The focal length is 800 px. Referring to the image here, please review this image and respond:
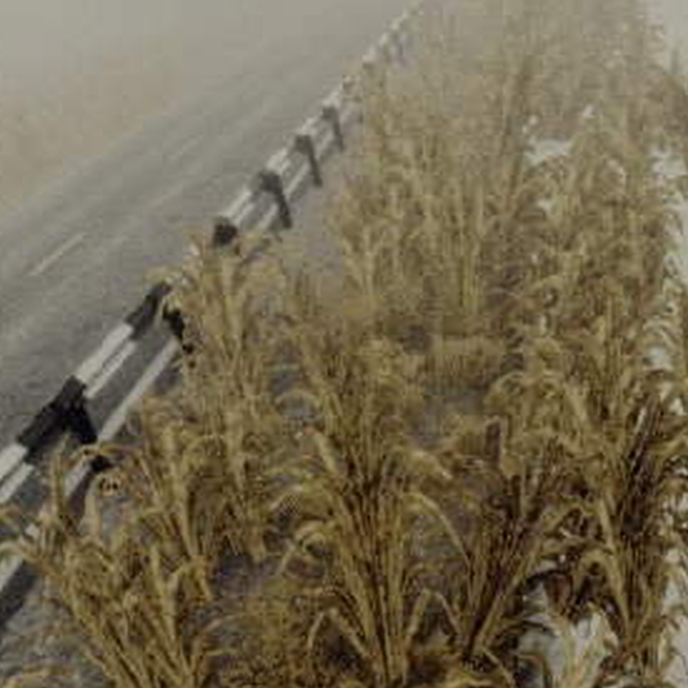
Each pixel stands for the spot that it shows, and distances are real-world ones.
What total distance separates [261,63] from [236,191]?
16.0 m

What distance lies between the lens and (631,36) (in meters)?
14.0

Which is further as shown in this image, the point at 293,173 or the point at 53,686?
the point at 293,173

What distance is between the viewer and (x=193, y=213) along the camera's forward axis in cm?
1318

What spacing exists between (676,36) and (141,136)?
13722 mm

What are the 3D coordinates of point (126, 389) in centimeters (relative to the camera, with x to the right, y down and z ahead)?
(-231, 47, 815)

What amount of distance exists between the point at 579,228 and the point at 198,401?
4.27 metres

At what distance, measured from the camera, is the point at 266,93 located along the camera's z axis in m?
22.0

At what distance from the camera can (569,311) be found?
690 cm

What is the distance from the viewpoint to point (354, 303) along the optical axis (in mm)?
7814

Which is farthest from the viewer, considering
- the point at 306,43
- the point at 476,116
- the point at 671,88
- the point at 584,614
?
the point at 306,43

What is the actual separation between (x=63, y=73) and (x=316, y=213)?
1231 inches

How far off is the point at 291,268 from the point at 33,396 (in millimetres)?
3786

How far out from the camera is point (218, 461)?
5183 mm

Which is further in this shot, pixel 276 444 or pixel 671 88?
pixel 671 88

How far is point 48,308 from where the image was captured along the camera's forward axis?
34.8 feet

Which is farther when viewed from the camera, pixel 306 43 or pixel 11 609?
pixel 306 43

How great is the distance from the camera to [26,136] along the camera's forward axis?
21926mm

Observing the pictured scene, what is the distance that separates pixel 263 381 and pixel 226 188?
7935 mm

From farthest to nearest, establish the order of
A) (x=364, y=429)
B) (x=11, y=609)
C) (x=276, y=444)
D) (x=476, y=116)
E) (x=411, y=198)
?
(x=476, y=116) > (x=411, y=198) > (x=276, y=444) > (x=11, y=609) > (x=364, y=429)

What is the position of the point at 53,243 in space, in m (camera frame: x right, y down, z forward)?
(-5.12, -1.75, 13.52)

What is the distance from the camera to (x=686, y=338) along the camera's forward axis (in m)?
5.95
